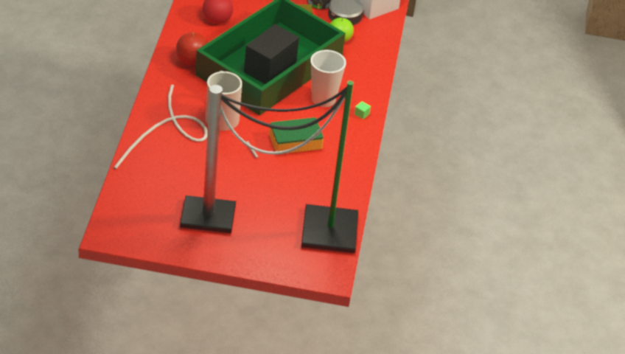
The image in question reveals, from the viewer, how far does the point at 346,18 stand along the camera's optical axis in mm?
3777

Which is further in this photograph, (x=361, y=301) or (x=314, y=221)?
(x=361, y=301)

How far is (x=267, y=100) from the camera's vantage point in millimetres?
3523

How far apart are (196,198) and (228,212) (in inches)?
3.06

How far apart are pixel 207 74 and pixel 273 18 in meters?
0.268

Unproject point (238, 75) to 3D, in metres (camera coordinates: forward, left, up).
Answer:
(3.512, 0.167, 0.229)

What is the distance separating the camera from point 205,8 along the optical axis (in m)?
3.723

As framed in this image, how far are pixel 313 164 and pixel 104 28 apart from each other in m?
1.764

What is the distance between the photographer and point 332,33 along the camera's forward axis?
3.676m

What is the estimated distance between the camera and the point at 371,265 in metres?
4.346

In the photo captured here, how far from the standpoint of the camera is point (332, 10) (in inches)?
149.12

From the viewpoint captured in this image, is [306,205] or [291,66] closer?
[306,205]

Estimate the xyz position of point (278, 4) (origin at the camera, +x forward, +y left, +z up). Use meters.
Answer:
(3.736, 0.081, 0.416)

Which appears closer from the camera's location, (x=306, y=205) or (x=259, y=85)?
(x=306, y=205)

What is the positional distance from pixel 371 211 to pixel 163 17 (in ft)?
3.499

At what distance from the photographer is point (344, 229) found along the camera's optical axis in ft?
10.738

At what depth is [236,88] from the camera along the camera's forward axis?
3.476 metres
